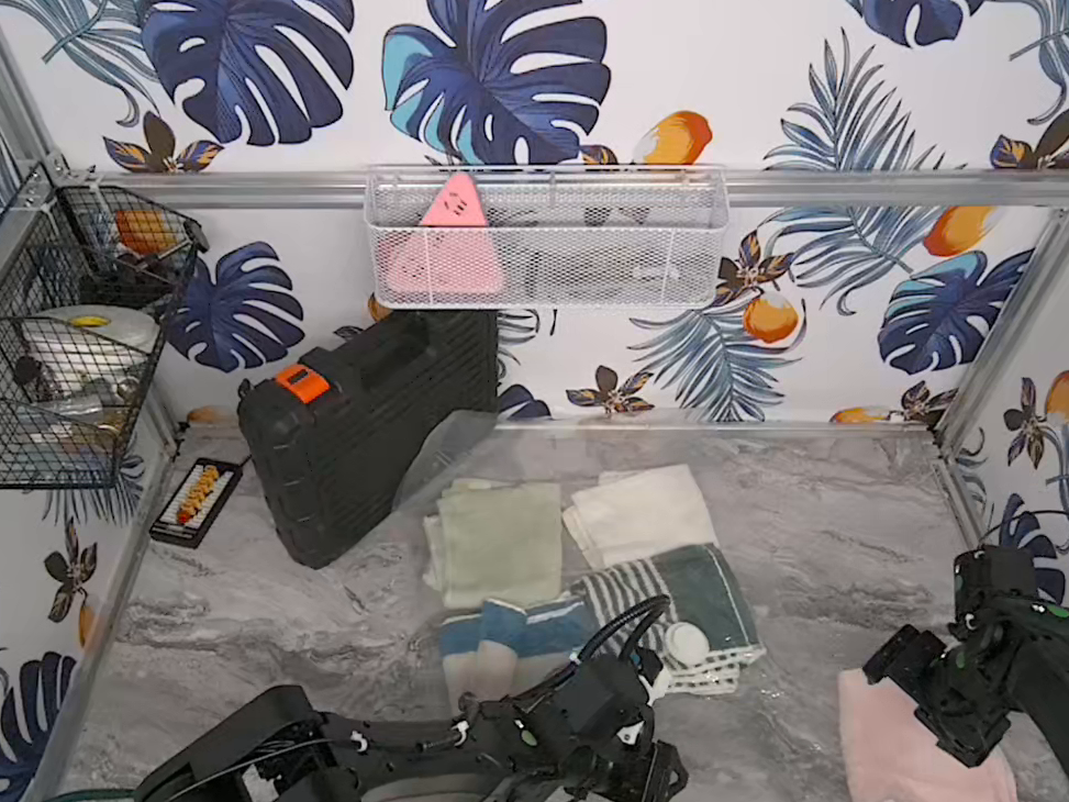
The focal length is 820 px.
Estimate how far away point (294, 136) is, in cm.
91.7
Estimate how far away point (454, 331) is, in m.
0.996
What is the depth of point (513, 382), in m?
1.223
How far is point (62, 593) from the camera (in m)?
1.000
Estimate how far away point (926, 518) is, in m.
1.143
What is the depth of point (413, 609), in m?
1.039
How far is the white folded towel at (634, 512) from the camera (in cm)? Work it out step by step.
Endpoints: (565, 526), (704, 499)
Physical size ≈ 19.2 cm
Size in pixels = √((704 - 565)² + (526 - 499)²) = 142 px
Depth = focal length × physical size / size in pixels = 820 × 19.2 / 142 = 110.9 cm
